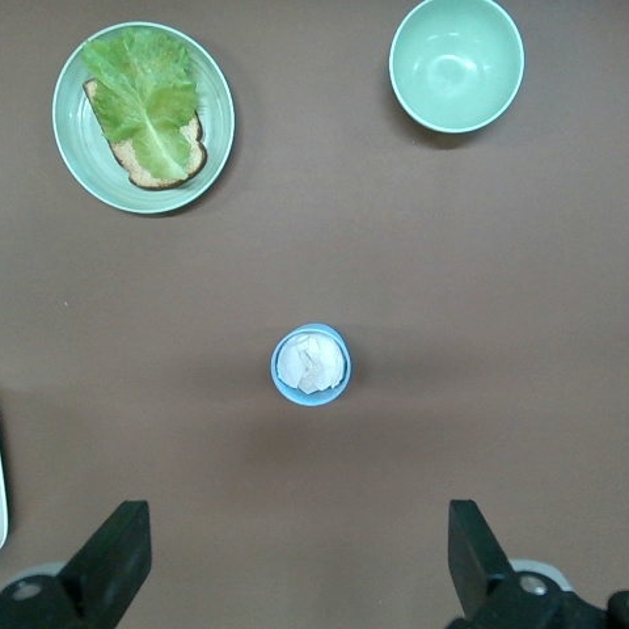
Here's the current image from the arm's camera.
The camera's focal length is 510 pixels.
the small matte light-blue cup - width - 8.0cm
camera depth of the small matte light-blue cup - 51.6cm
